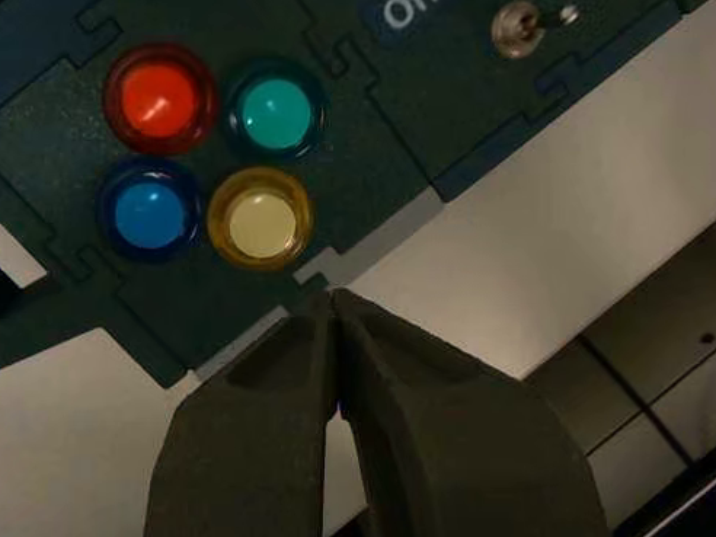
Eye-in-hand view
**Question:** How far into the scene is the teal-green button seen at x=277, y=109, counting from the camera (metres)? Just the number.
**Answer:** 0.182

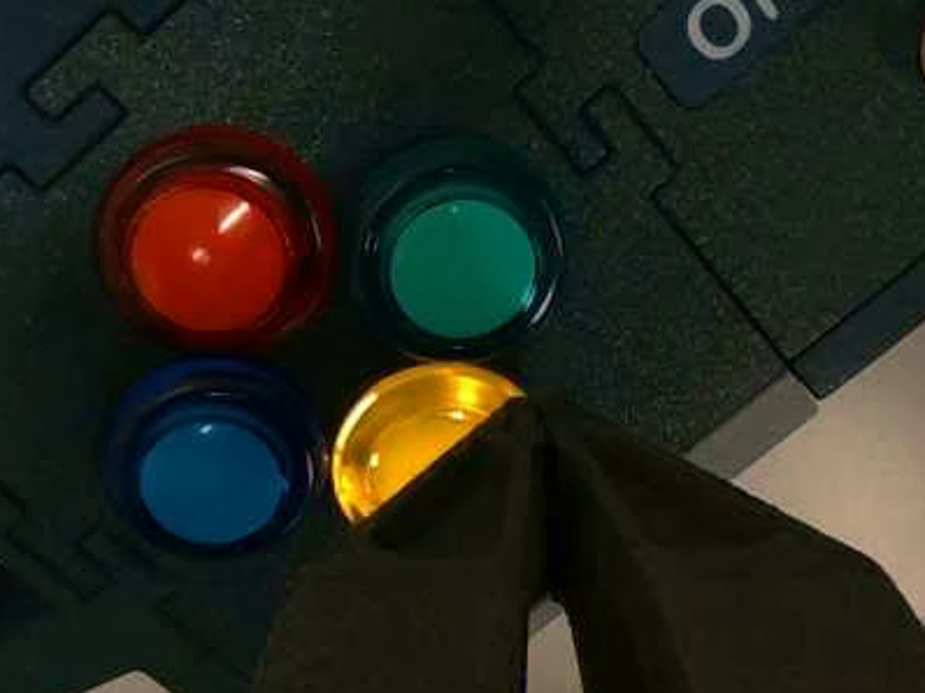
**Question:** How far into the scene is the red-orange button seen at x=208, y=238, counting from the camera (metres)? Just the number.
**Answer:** 0.132

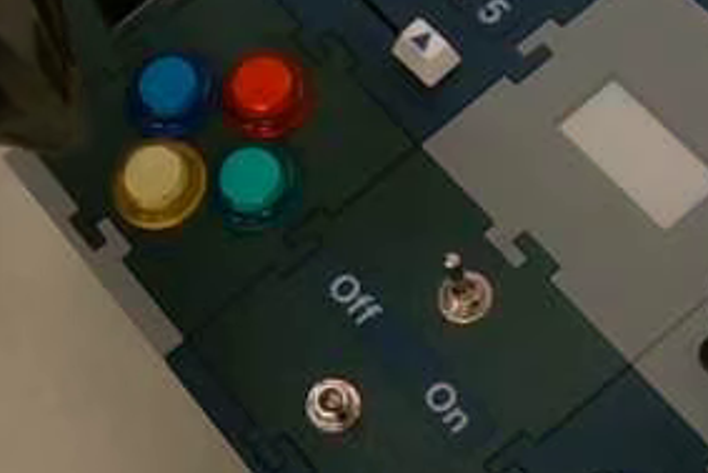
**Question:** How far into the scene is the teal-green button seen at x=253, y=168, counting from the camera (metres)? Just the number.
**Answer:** 0.350

